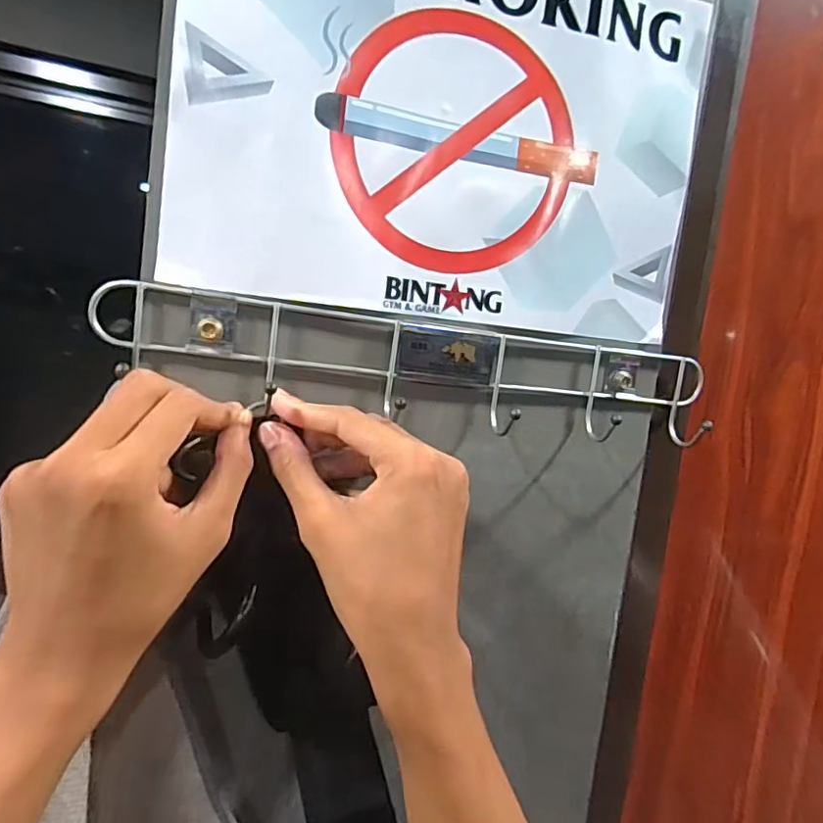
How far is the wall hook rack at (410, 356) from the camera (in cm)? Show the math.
Edges: (87, 324), (693, 407)
Real size ~ 34.9 cm
Apparent size = sqrt((693 - 87)**2 + (407 - 324)**2) = 612 px
Focal length ~ 580 px
Depth = focal length * real size / apparent size = 580 * 34.9 / 612 = 33.1 cm
